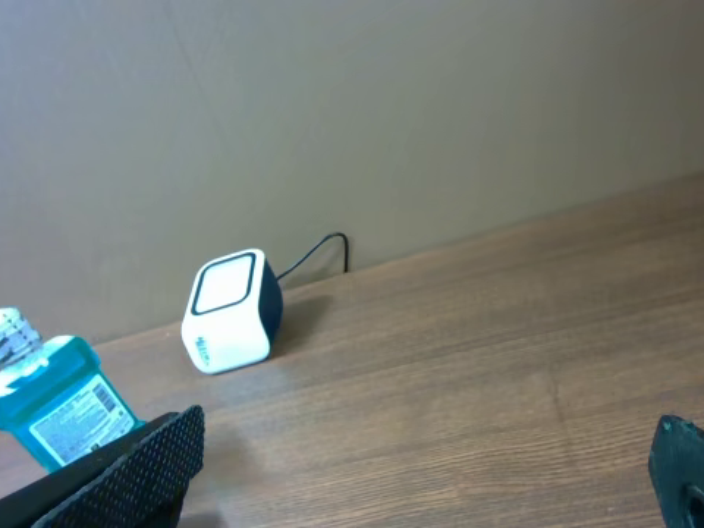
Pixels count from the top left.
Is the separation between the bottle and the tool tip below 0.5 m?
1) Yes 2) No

1) Yes

